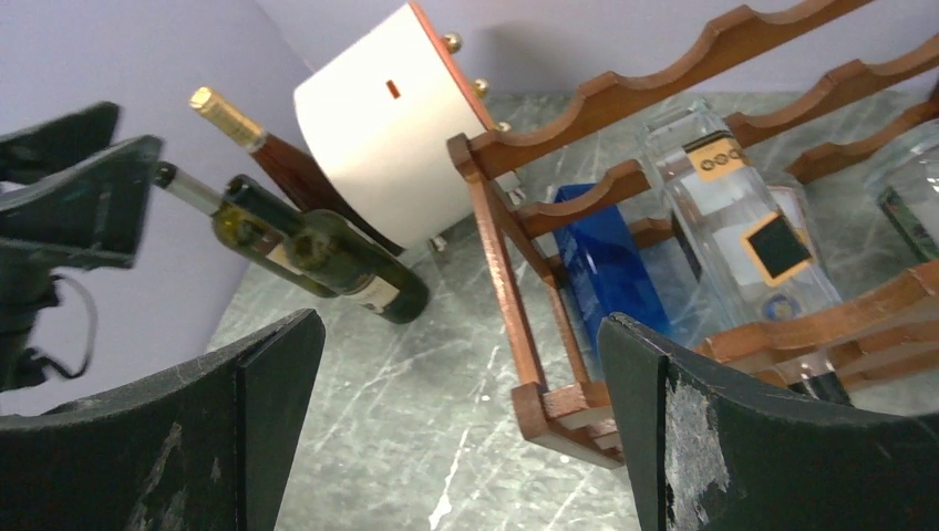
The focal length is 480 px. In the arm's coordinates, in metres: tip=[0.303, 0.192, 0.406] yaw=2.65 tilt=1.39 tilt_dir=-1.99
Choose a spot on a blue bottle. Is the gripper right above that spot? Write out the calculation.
Blue bottle: at (604, 267)
Where the gripper would land: (565, 409)
Error right in the picture ≈ 0.010 m
Error up in the picture ≈ 0.169 m
Picture right, in the arm's axes = (cos(yaw), sin(yaw)) = (cos(2.65), sin(2.65)) = (-0.882, 0.472)
Picture up, in the arm's axes = (-sin(yaw), cos(yaw)) = (-0.472, -0.882)
Move = error right · picture right + error up · picture up = 0.010 · (-0.882, 0.472) + 0.169 · (-0.472, -0.882) = (-0.089, -0.144) m
Goal = tip + move = (0.303, 0.192) + (-0.089, -0.144) = (0.214, 0.048) m
Length of the move = √((-0.089)² + (-0.144)²) = 0.169 m
Lined up (within 0.02 m)? 0.169 ≥ 0.02, so no
